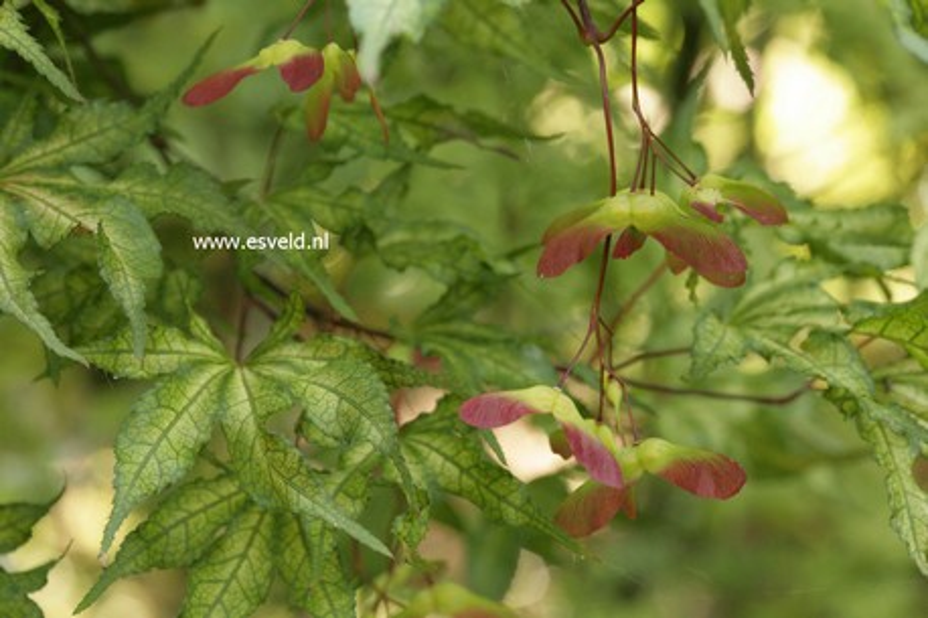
(1) Range to the green maple leaf at pixel (x=276, y=458)?
Solution: 12.6 inches
(2) The point at (x=924, y=248) is less than 6.7 inches from camera, true?
Solution: No
(3) What distance separates the pink winged seed at pixel (x=706, y=477) from the camera?
Solution: 12.3 inches
(4) Need depth of the point at (x=132, y=120) from the camera.
Solution: 14.0 inches
(5) Let me check the distance from the green maple leaf at pixel (x=276, y=458) to the pink winged seed at pixel (x=706, y=477).
Solution: 2.6 inches
(6) From where this photo was taken, how far away is the point at (x=80, y=311)?
Solution: 14.2 inches
(7) Give me the depth of the point at (x=33, y=197).
Solution: 13.2 inches
